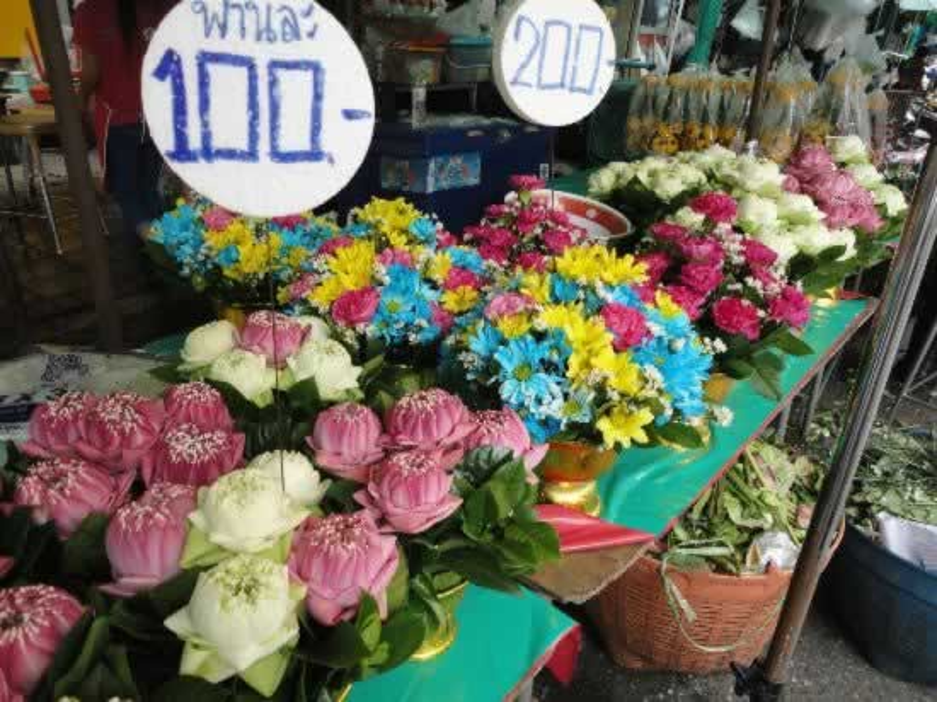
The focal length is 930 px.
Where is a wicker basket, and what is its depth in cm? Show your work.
Pixel: (685, 639)
Opposite edges: (597, 626), (832, 554)
Span in the image = √((832 − 597)² + (626 − 554)²) = 246 px
Real span ≈ 37.1 cm
Distance = focal length × real span ÷ span in the image = 930 × 37.1 ÷ 246 = 140.3 cm
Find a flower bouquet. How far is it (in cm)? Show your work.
Pixel: (730, 290)
Opposite edges: (672, 222), (781, 396)
Span in the image = √((781 − 672)² + (396 − 222)²) = 205 px
Real span ≈ 26.1 cm
Distance = focal length × real span ÷ span in the image = 930 × 26.1 ÷ 205 = 118.4 cm
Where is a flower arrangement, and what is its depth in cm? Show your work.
Pixel: (586, 351)
Opposite edges: (454, 334), (706, 375)
Span in the image = √((706 − 454)² + (375 − 334)²) = 255 px
Real span ≈ 25.1 cm
Distance = focal length × real span ÷ span in the image = 930 × 25.1 ÷ 255 = 91.5 cm
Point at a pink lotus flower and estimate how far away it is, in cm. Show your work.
Pixel: (70, 491)
Opposite edges: (14, 494), (128, 489)
Span in the image = √((128 − 14)² + (494 − 489)²) = 114 px
Real span ≈ 8.3 cm
Distance = focal length × real span ÷ span in the image = 930 × 8.3 ÷ 114 = 67.7 cm
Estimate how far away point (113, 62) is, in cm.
179.9
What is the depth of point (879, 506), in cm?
166.5
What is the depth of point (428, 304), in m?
1.029
